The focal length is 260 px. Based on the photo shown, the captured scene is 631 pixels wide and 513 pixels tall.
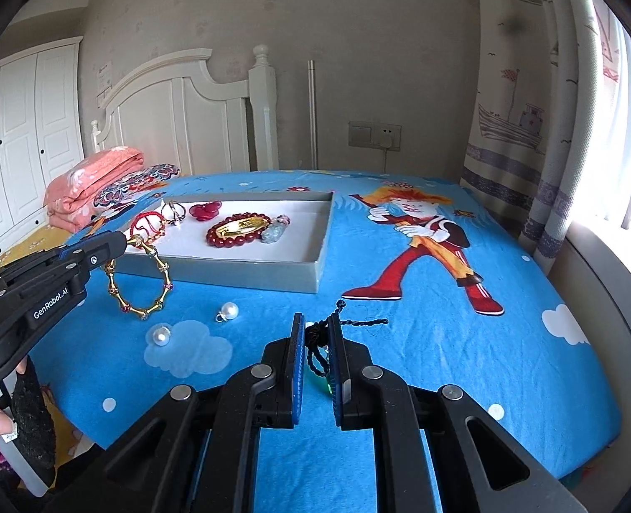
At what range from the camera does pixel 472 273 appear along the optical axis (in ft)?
0.759

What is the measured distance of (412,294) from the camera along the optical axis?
0.696ft

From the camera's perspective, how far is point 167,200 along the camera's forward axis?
0.374m

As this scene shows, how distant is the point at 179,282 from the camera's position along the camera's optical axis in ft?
0.772

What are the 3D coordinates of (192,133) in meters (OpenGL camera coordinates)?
(-0.532, 0.529, -0.931)

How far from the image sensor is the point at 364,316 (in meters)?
0.193

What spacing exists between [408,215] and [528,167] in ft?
1.034

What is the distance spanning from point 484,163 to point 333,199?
0.375m

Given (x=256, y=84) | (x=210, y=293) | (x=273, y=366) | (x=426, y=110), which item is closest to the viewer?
(x=273, y=366)

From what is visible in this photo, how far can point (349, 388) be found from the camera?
6.7cm

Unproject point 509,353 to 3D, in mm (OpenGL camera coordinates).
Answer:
(148, -73, -146)

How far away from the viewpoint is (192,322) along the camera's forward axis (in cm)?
18.9

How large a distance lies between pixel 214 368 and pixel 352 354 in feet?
0.380

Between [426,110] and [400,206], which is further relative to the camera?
[426,110]

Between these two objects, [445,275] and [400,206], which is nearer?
[445,275]

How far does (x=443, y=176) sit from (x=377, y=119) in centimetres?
28.3

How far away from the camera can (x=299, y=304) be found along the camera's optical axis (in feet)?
0.677

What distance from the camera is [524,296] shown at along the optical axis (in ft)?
0.638

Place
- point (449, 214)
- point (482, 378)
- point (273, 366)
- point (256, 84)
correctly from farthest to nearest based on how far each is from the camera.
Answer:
point (256, 84)
point (449, 214)
point (482, 378)
point (273, 366)

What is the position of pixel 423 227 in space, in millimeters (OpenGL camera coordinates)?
(143, 38, -317)

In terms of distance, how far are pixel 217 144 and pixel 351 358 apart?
1.053 metres

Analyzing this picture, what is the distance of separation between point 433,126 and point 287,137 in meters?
0.508

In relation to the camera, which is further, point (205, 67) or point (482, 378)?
point (205, 67)
